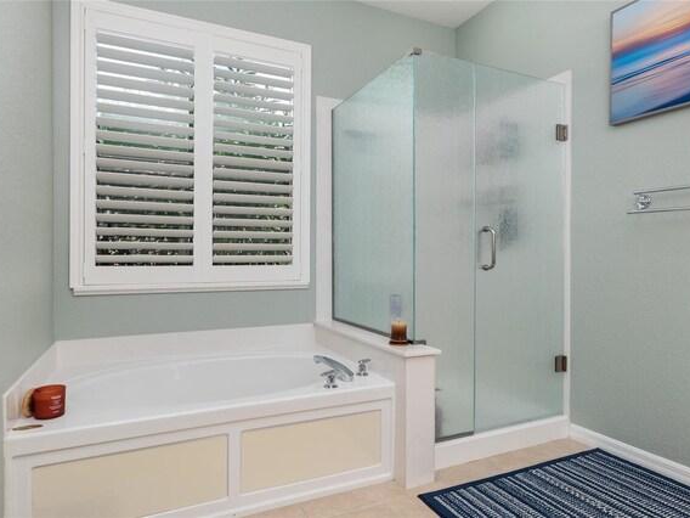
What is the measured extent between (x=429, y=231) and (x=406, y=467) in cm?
109

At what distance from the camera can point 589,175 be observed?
253 cm

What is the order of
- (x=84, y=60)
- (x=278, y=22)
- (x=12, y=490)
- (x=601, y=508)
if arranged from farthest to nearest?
(x=278, y=22) → (x=84, y=60) → (x=601, y=508) → (x=12, y=490)

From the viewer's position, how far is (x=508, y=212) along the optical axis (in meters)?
2.50

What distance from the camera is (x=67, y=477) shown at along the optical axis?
1.59m

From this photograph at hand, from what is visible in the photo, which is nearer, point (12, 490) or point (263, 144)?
point (12, 490)

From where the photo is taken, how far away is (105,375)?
2293mm

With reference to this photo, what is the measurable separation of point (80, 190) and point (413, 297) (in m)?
1.81

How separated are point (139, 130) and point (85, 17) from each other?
0.62 metres

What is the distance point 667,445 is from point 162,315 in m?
2.67

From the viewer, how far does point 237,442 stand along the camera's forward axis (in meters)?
1.83

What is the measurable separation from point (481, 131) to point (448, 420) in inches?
58.7

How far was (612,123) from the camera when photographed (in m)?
2.37

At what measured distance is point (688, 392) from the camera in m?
2.06

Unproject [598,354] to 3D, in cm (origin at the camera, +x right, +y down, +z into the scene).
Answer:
(139, 52, 250)

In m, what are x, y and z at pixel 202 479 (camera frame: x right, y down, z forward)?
(-0.55, 0.85, 1.78)

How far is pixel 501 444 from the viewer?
241 cm

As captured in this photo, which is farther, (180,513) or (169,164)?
(169,164)

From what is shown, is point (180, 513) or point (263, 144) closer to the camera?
point (180, 513)

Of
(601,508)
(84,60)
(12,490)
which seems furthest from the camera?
(84,60)

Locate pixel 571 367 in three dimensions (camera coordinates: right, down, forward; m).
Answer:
(1.32, 0.63, 2.65)

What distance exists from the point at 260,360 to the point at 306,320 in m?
0.43

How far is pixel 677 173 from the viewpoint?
2.10 meters
